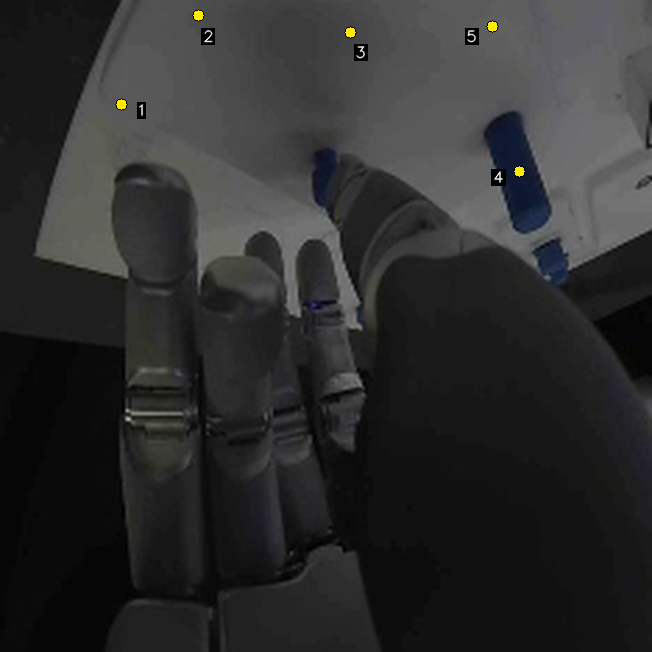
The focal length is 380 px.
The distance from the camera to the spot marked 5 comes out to 9.4cm.
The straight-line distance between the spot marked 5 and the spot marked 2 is 8.6cm.
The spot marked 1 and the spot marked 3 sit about 7.5cm from each other.
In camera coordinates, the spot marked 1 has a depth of 10.7cm.
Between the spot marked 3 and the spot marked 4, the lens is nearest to the spot marked 3.
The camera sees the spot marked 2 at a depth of 8.6cm.
